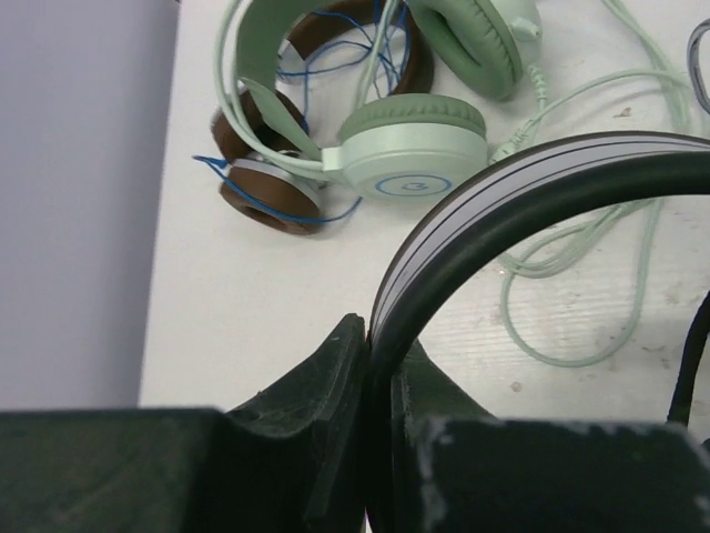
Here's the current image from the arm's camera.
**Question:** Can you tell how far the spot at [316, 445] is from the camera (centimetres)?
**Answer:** Looks like 5.8 cm.

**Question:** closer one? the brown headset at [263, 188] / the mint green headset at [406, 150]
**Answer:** That's the mint green headset.

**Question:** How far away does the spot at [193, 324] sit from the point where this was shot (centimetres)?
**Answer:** Estimated at 47.0 cm.

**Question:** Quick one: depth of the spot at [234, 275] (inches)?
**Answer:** It's about 18.0 in away.

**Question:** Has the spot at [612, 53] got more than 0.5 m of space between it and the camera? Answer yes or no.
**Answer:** no

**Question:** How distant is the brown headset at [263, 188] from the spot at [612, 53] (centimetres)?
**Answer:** About 27.0 cm, straight-line.

